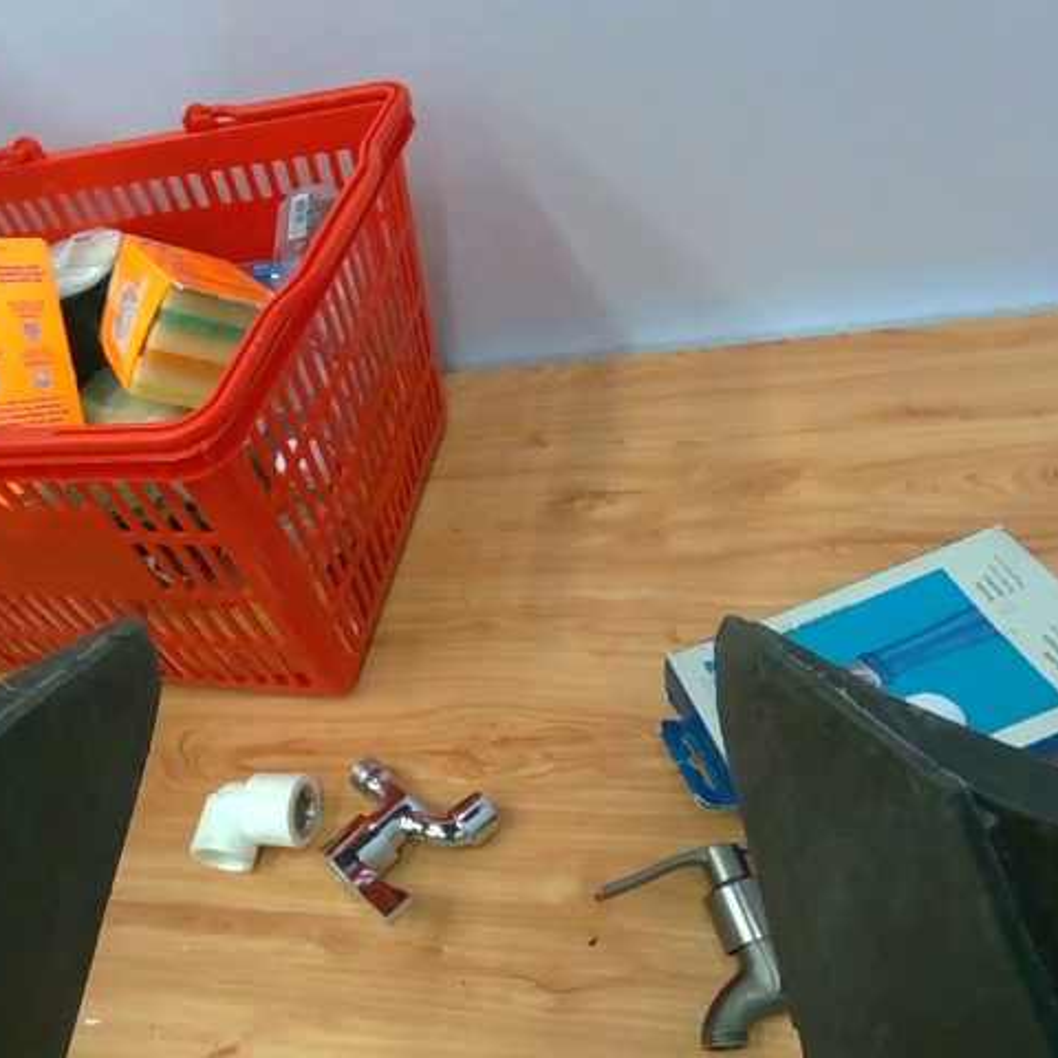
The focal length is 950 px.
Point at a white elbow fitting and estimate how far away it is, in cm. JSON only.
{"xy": [263, 810], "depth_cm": 48.2}
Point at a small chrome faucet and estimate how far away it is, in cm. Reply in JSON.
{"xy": [366, 847], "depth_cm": 46.5}
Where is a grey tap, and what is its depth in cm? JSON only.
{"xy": [748, 997], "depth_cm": 37.9}
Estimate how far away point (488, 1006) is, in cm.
42.2
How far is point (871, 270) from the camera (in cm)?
65.6
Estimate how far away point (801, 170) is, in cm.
61.4
